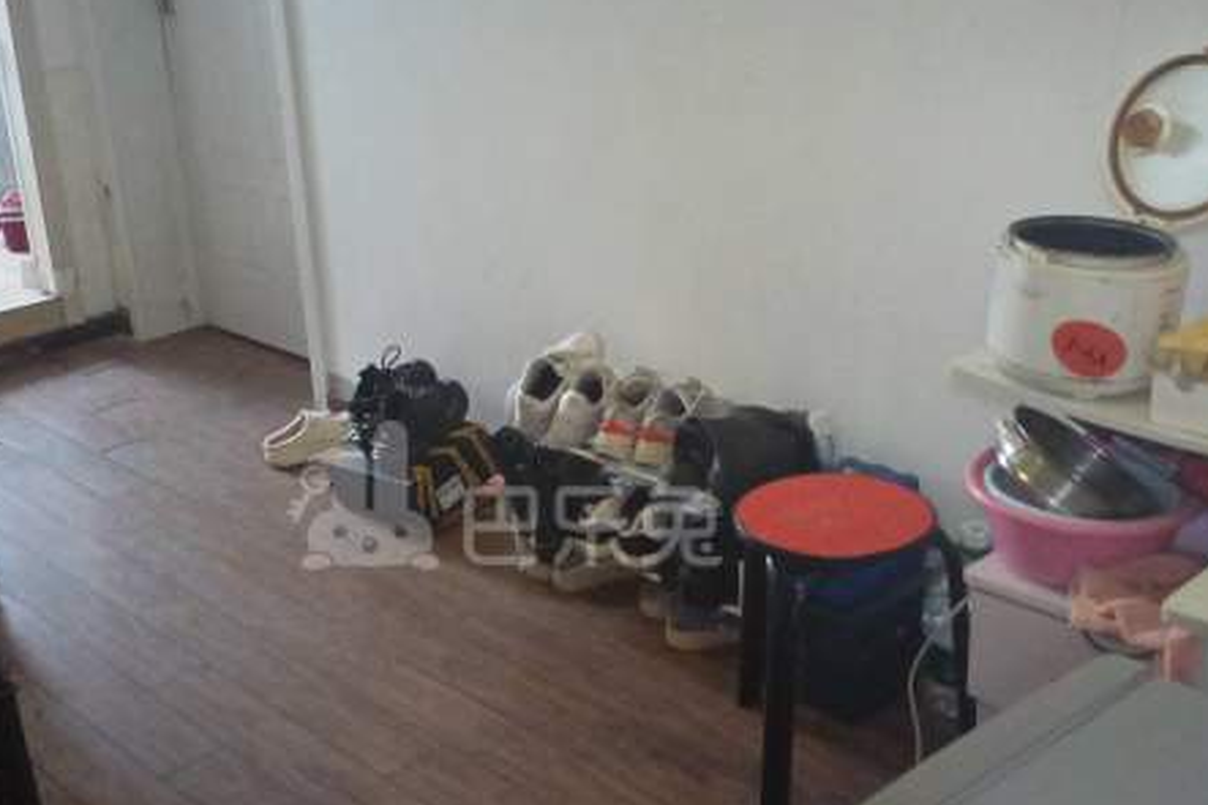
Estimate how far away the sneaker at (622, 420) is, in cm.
312.9
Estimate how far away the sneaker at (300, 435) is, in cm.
387.8
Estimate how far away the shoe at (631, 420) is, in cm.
312.9
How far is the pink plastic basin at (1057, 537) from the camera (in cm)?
236.6
